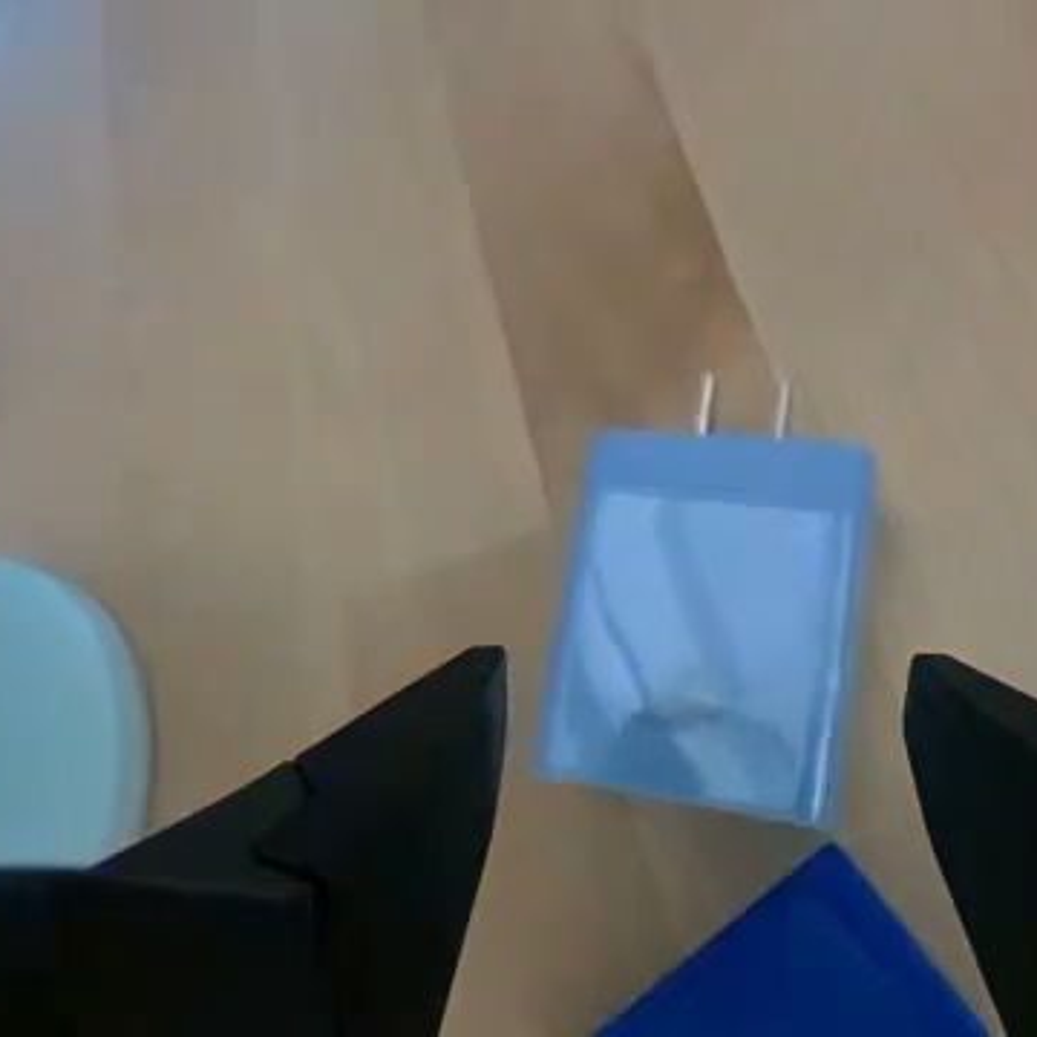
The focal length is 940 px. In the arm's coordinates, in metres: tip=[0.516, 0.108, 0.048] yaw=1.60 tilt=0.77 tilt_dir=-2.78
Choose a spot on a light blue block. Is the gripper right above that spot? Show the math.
Light blue block: pixel (718, 551)
Where the gripper would land: (739, 721)
Error right in the picture ≈ -0.002 m
Error up in the picture ≈ 0.025 m
Picture right, in the arm's axes = (cos(yaw), sin(yaw)) = (cos(1.60), sin(1.60)) = (-0.029, 1.000)
Picture up, in the arm's axes = (-sin(yaw), cos(yaw)) = (-1.000, -0.029)
Move = error right × picture right + error up × picture up = -0.002 × (-0.029, 1.000) + 0.025 × (-1.000, -0.029) = (-0.025, -0.003) m
New position = tip + move = (0.516, 0.108) + (-0.025, -0.003) = (0.491, 0.105) m
Distance to move = √((-0.025)² + (-0.003)²) = 0.025 m
Lined up (within 0.02 m)? 0.025 ≥ 0.02, so no
